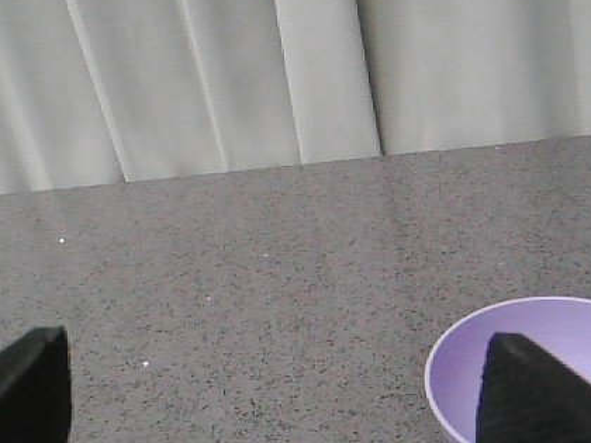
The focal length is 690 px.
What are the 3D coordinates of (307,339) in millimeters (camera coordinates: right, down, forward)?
(9, 88, 517)

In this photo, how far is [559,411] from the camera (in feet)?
0.30

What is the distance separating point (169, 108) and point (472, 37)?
0.35 meters

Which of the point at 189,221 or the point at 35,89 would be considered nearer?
the point at 189,221

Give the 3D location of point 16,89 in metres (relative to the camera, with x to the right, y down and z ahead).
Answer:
(-0.340, -0.162, 0.841)

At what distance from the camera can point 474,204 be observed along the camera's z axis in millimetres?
645

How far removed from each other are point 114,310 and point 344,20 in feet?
1.21

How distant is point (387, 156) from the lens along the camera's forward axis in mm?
777

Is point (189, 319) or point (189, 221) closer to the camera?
point (189, 319)

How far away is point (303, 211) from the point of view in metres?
0.70

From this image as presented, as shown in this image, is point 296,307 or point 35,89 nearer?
point 296,307

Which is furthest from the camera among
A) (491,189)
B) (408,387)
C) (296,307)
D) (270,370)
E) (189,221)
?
(189,221)

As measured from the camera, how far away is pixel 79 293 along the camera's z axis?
64.7cm

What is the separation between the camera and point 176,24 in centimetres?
77.4

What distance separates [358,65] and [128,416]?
1.426 ft

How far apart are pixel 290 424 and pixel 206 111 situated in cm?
46.4

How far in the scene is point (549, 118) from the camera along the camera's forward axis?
73.8cm

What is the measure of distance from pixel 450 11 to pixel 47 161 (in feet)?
1.72

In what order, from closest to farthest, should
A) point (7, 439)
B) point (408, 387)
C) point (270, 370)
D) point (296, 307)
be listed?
point (7, 439), point (408, 387), point (270, 370), point (296, 307)

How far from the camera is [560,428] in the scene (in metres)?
0.09

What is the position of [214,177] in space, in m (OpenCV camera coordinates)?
(-0.096, -0.052, 0.823)

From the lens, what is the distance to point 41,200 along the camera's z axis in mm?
871

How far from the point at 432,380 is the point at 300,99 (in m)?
0.46
